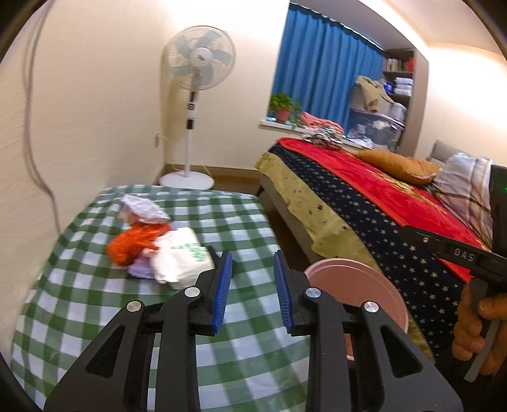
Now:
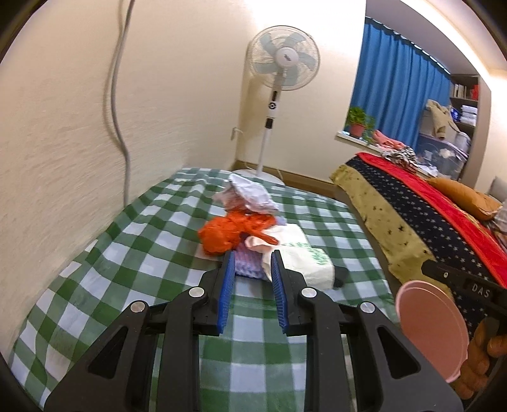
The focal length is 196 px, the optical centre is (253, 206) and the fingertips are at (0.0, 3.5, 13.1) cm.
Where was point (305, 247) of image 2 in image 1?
[192, 247]
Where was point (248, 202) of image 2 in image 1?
[141, 216]
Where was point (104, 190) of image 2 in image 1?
[40, 227]
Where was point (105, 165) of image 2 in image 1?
[36, 207]
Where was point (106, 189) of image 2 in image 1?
[42, 226]
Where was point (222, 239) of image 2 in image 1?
[116, 252]
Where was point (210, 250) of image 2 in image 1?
[115, 261]
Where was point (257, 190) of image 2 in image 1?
[146, 206]
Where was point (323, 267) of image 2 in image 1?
[202, 263]
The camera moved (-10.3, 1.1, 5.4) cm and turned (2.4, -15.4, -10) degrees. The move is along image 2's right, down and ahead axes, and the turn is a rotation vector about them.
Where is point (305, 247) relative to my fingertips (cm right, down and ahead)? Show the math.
In image 1: (192, 247)
Lens distortion: too large to triangulate
Depth by eye ~ 25.3 cm
Right of the camera ~ 7.1 cm
Down from the camera ~ 5.4 cm
From the fingertips = (right, down, depth) - fingertips = (7.1, 5.4, 25.3) - (0.0, 3.5, 13.1) = (7.1, 1.9, 12.2) cm
Between the fingers? no
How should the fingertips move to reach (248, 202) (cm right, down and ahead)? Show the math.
In image 1: (141, 216)
Lens distortion: too large to triangulate
Depth by eye ~ 28.8 cm
Right of the camera = (x - centre x) * depth / focal length = (248 - 253) * 28.8 / 196 = -0.7 cm
Down from the camera = (y - centre y) * depth / focal length = (202 - 206) * 28.8 / 196 = -0.6 cm
From the fingertips = (right, down, depth) - fingertips = (-0.7, -0.6, 28.8) - (0.0, 3.5, 13.1) = (-0.7, -4.1, 15.7) cm
Between the fingers? no
